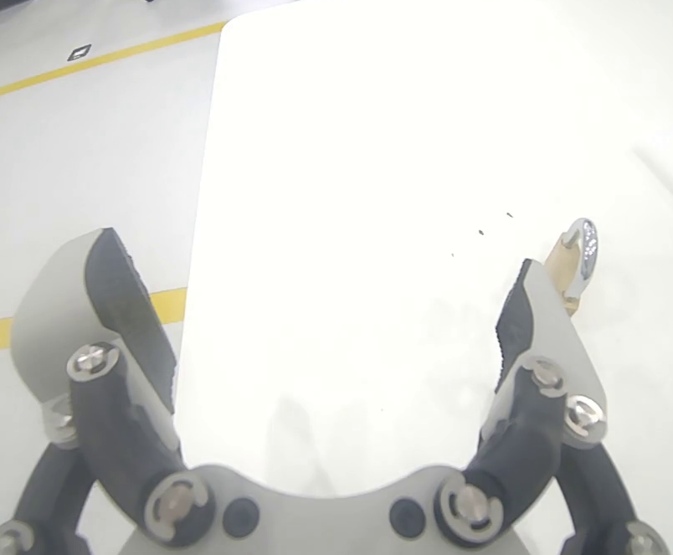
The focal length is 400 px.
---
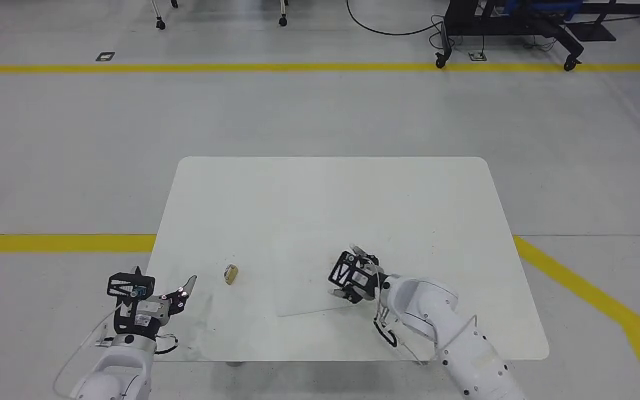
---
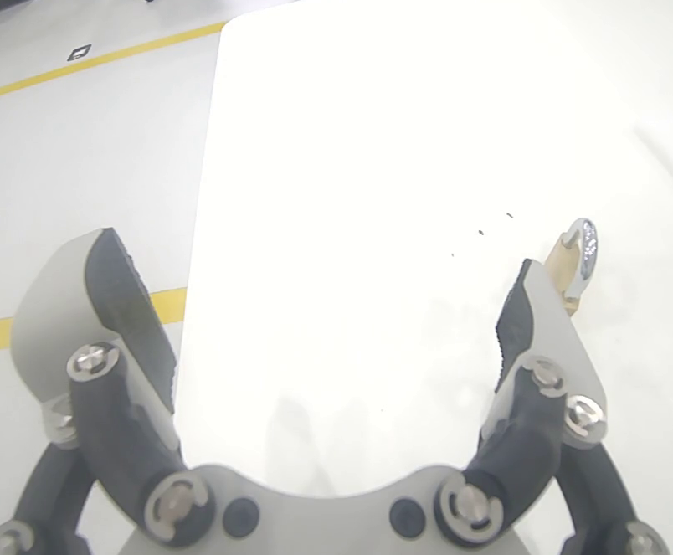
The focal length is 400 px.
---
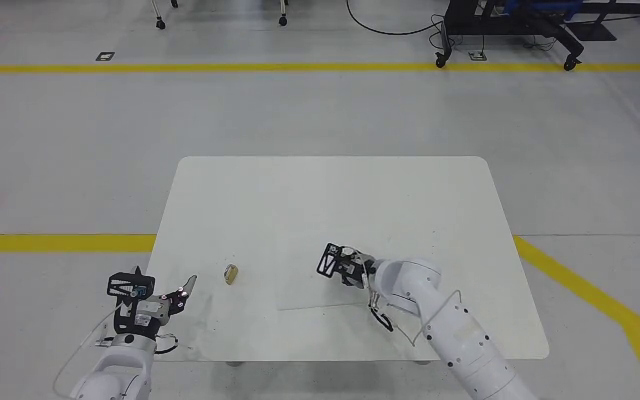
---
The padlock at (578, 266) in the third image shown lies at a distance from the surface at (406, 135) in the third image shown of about 17.0 cm.
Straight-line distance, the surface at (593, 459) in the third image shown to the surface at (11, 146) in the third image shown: 227.1 cm.
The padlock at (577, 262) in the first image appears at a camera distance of 18.9 cm.
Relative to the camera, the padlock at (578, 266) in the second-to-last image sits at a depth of 18.6 cm.
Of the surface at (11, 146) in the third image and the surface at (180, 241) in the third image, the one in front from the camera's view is the surface at (180, 241) in the third image.
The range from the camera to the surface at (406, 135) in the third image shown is 30.6 cm.
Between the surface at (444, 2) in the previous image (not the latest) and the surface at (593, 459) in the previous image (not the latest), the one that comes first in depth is the surface at (593, 459) in the previous image (not the latest).
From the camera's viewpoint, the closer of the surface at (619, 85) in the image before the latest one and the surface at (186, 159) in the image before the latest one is the surface at (619, 85) in the image before the latest one.
